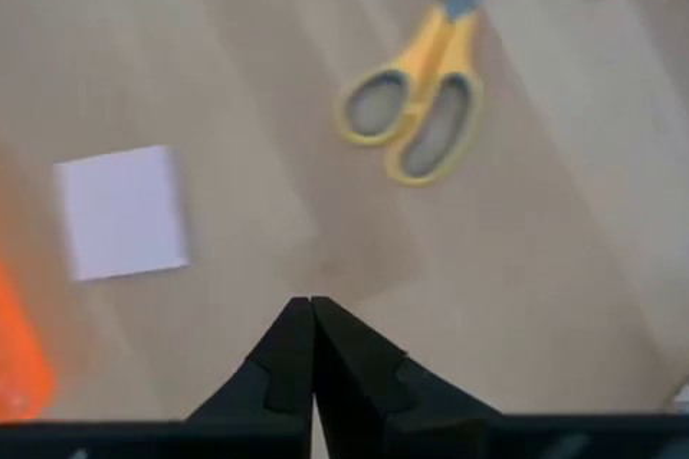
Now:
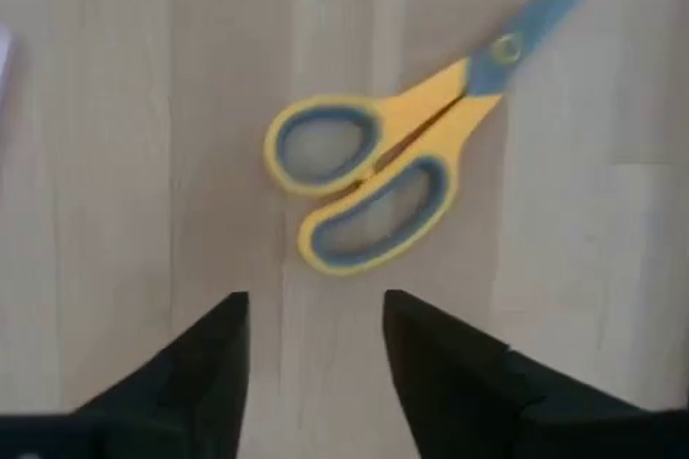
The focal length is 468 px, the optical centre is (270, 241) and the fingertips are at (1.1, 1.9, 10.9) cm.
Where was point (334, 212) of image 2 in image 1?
[404, 143]
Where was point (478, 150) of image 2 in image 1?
[482, 52]
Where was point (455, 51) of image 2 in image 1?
[428, 1]
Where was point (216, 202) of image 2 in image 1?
[326, 176]
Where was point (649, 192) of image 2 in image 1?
[635, 12]
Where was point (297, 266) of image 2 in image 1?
[399, 189]
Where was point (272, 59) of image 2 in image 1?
[315, 73]
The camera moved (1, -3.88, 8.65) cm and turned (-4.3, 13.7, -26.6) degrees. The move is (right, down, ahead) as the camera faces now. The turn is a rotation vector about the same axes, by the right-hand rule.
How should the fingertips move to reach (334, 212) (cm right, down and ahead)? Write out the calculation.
Same point in image 1: (404, 143)
Lens distortion: small
With the camera's turn undone = (404, 143) rotated by (4.3, -13.7, 26.6) degrees = (329, 156)
Disparity in y = 156 − 212 = -56 px
Pixels from centre = 156 − 241 = -85 px
Depth = (focal length × move down − pixels from centre × move ahead) ÷ disparity = (468 × (-3.88) − (-85) × 8.65) ÷ (-56) = (-1815.84 − (-735.25)) ÷ (-56) = -1080.59 ÷ (-56) = 19.3 cm
Right of the camera = (x − centre x) × depth ÷ focal length = (334 − 270) × 19.3 ÷ 468 = 2.6 cm
Down from the camera = (y − centre y) × depth ÷ focal length = (212 − 241) × 19.3 ÷ 468 = -1.2 cm
From the fingertips = (right, down, depth) − fingertips = (2.6, -1.2, 19.3) − (1.1, 1.9, 10.9) = (1.5, -3.1, 8.4) cm
Between the fingers? no
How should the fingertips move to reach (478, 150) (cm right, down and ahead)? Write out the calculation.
Same point in image 1: (482, 52)
Lens distortion: small
With the camera's turn undone = (482, 52) rotated by (4.3, -13.7, 26.6) degrees = (429, 115)
Disparity in x = 429 − 478 = -49 px
Pixels from centre = 429 − 270 = 159 px
Depth = (focal length × move right − pixels from centre × move ahead) ÷ disparity = (468 × 1 − 159 × 8.65) ÷ (-49) = (468 − 1375.35) ÷ (-49) = -907.35 ÷ (-49) = 18.5 cm
Right of the camera = (x − centre x) × depth ÷ focal length = (478 − 270) × 18.5 ÷ 468 = 8.2 cm
Down from the camera = (y − centre y) × depth ÷ focal length = (150 − 241) × 18.5 ÷ 468 = -3.6 cm
From the fingertips = (right, down, depth) − fingertips = (8.2, -3.6, 18.5) − (1.1, 1.9, 10.9) = (7.1, -5.5, 7.6) cm
Between the fingers? no
